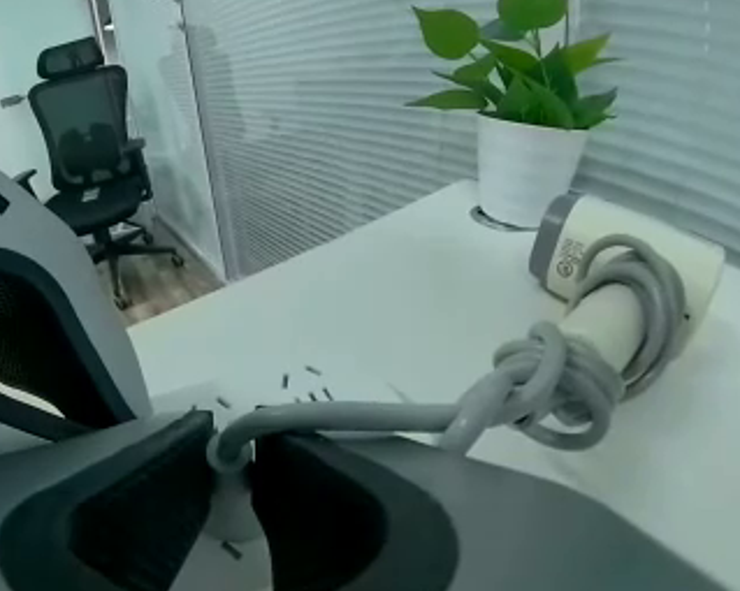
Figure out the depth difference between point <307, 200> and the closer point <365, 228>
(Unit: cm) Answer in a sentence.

The depth of point <307, 200> minus the depth of point <365, 228> comes out to 51.9 centimetres.

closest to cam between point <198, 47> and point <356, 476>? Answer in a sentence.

Of point <198, 47> and point <356, 476>, the shallower in depth is point <356, 476>.

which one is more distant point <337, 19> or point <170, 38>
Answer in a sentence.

Between point <337, 19> and point <170, 38>, the greater distance from the camera belongs to point <170, 38>.

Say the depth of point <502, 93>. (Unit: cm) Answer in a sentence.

Seen from the camera, point <502, 93> lies at a depth of 29.8 centimetres.

